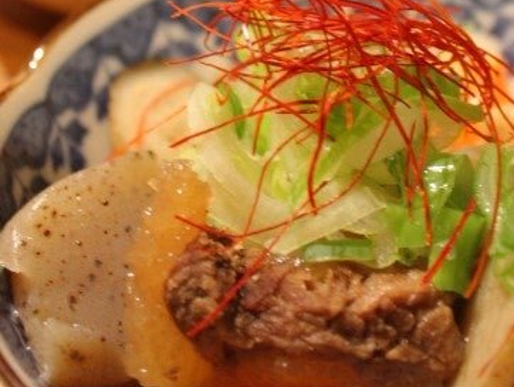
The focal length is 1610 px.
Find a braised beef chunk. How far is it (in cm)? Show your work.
Location: (317, 317)
Opposite edges: (166, 283), (459, 346)
Size in pixels = sqrt((459 - 166)^2 + (346 - 283)^2) = 300 px
Actual size ≈ 4.6 cm
Depth = focal length * actual size / size in pixels = 1610 * 4.6 / 300 = 24.7 cm
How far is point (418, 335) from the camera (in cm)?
24.3
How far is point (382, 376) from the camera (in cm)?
24.4
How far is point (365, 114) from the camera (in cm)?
26.5
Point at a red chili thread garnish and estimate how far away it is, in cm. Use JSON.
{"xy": [355, 70], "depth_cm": 27.4}
